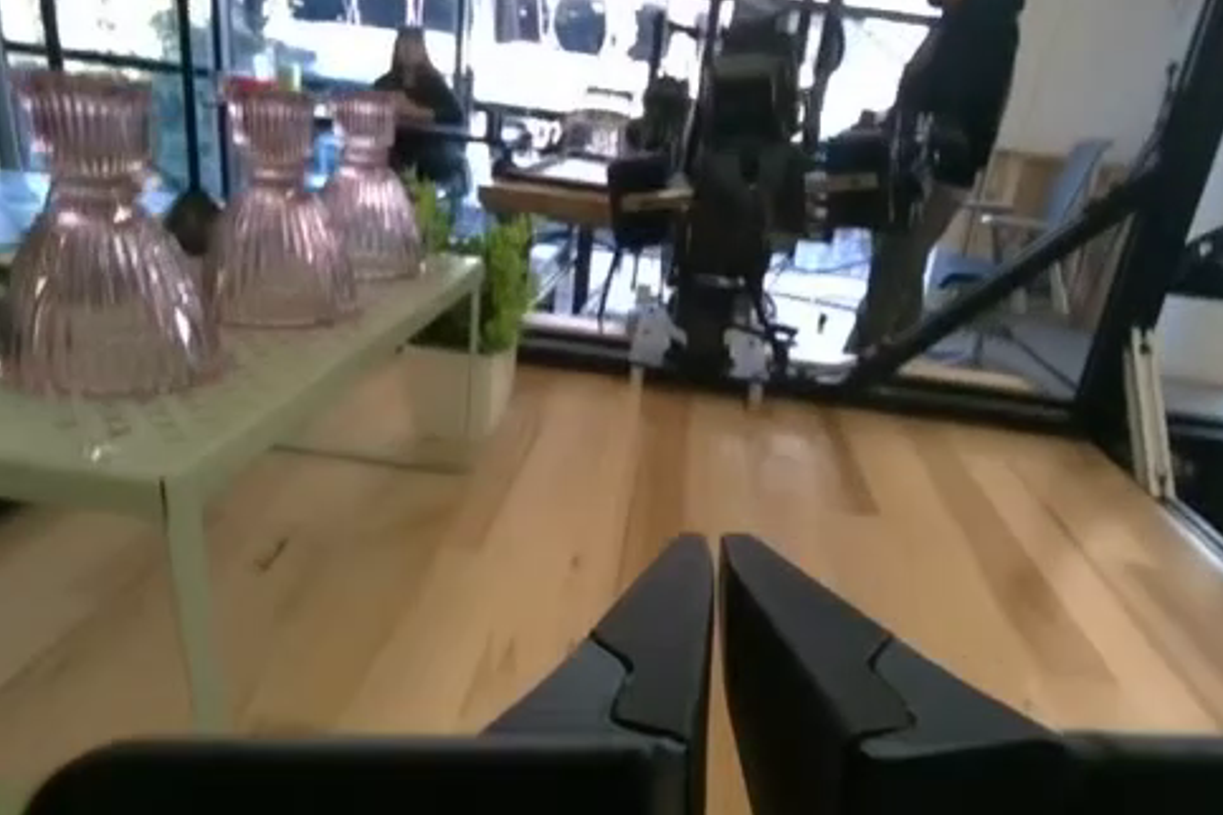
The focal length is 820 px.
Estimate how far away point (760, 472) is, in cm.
60.5
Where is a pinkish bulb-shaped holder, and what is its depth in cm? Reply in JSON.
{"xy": [107, 327], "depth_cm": 25.3}
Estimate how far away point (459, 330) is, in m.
0.54
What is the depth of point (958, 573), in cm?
50.0
